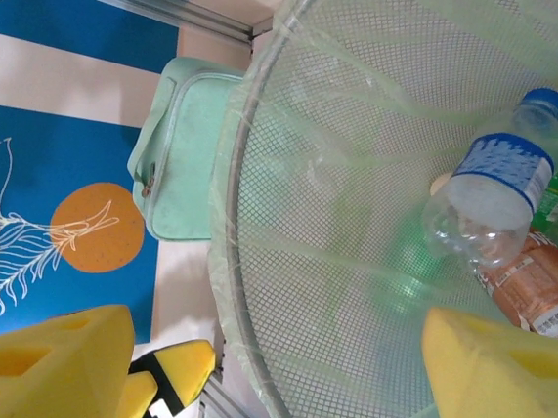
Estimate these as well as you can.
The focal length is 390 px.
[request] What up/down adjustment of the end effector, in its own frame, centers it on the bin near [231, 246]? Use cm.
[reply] 7.3 down
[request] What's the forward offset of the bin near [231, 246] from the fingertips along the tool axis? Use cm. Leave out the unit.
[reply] 13.5
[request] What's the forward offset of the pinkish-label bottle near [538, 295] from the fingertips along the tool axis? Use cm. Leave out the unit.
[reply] 12.1
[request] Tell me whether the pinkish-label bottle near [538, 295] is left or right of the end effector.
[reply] right
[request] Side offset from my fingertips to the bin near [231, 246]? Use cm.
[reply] 2.9 left
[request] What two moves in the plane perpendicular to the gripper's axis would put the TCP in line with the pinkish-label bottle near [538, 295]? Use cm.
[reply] 17.0 right, 10.1 down
